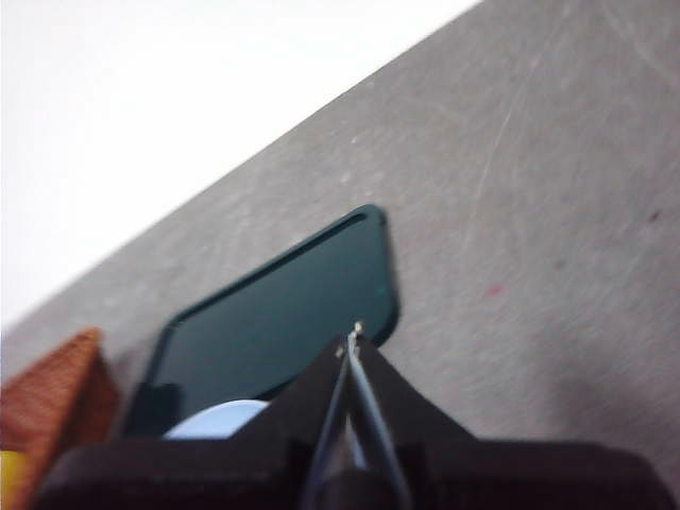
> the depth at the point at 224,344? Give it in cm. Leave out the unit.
40.5
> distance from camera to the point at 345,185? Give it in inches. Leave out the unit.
19.6
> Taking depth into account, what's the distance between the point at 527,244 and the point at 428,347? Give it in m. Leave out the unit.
0.086
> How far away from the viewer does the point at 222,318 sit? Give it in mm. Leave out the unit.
439
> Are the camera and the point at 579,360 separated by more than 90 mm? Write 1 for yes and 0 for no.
1
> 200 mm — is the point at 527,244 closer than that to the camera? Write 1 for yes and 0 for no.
0
